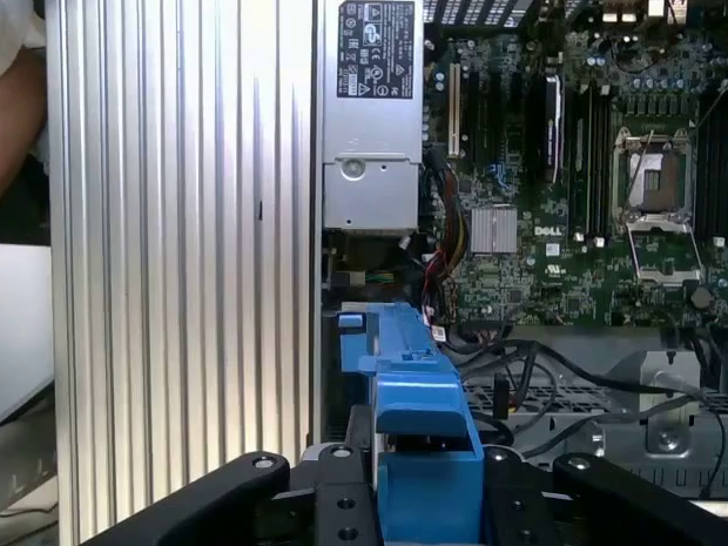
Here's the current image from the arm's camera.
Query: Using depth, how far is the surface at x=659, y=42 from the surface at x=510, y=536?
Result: Best guess: 20.4 inches.
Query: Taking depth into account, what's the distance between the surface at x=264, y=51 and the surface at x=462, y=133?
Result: roughly 8.6 inches
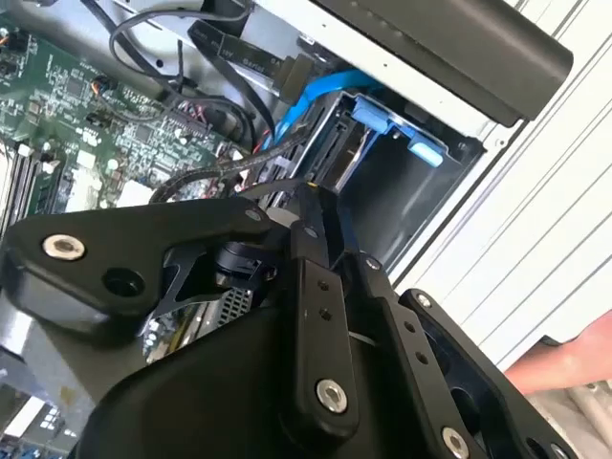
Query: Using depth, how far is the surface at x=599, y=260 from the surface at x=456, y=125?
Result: Best guess: 13.2 inches.
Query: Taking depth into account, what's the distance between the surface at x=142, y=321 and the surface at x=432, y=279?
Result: roughly 14.4 inches
